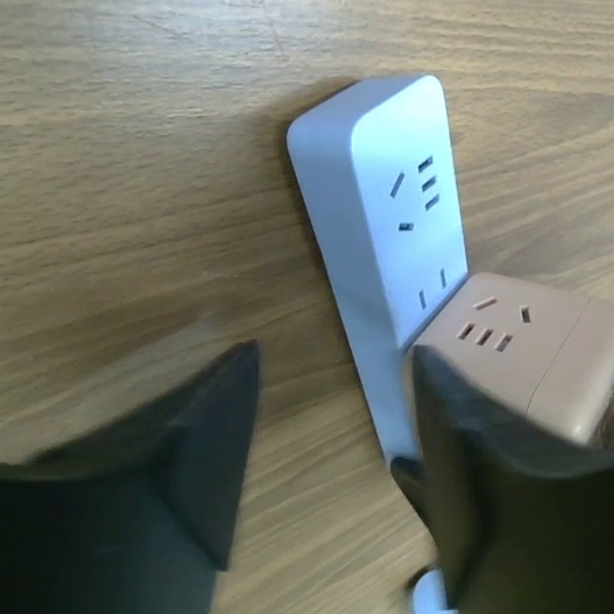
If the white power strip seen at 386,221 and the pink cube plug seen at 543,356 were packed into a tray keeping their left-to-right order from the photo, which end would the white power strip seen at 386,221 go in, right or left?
Left

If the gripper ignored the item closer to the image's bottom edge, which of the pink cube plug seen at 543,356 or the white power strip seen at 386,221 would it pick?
The white power strip

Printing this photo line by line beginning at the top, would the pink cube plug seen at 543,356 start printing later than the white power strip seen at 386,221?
Yes

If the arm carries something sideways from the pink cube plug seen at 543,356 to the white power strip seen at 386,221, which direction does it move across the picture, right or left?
Left

